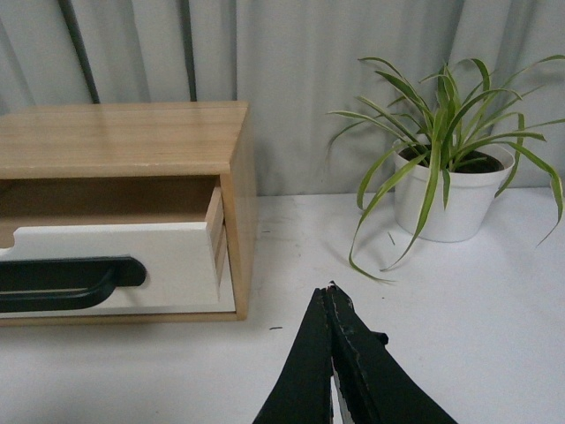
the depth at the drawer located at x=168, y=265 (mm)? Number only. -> 270
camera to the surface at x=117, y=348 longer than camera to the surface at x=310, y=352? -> yes
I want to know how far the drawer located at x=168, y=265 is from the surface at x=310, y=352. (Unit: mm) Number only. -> 218
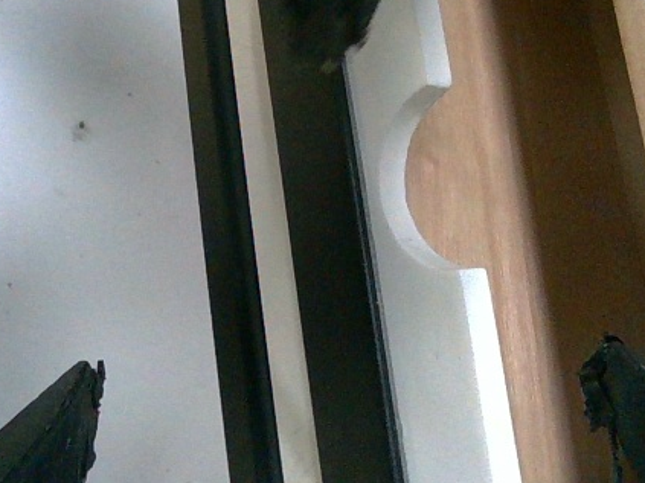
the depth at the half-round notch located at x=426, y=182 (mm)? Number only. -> 229
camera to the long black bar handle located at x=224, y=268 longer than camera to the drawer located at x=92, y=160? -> no
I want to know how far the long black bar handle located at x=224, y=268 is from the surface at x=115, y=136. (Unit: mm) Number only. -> 187
